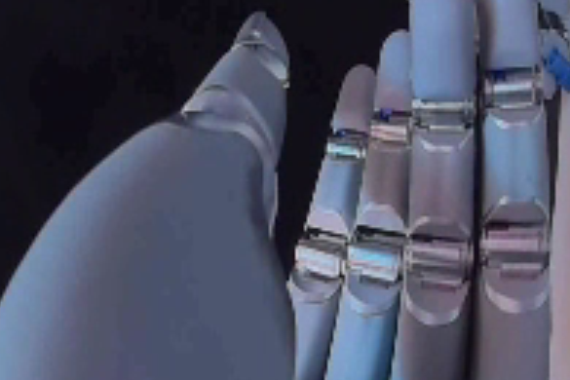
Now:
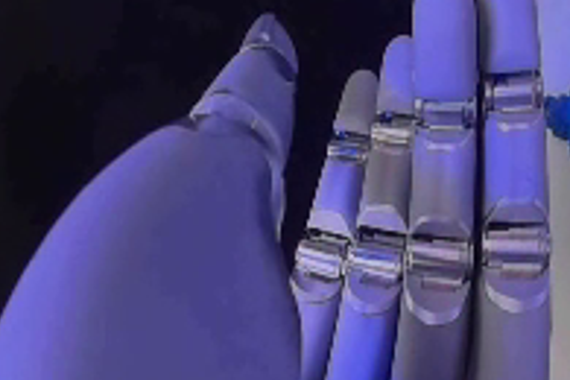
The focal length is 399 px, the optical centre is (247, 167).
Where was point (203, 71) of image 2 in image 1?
[229, 35]
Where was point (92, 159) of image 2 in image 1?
[120, 123]
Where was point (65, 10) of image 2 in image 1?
out of view
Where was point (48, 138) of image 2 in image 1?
[76, 105]
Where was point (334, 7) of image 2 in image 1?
out of view
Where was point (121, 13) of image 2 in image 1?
out of view
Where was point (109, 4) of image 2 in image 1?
out of view
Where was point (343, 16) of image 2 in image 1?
out of view
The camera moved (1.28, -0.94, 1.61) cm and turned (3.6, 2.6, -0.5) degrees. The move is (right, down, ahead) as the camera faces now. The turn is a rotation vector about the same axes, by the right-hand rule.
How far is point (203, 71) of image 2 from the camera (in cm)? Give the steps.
In image 1: (229, 35)
Lens distortion: too large to triangulate
Estimated depth ~ 63.0 cm
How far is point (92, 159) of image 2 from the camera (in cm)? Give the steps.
In image 1: (120, 123)
Lens distortion: too large to triangulate
Estimated depth ~ 62.1 cm
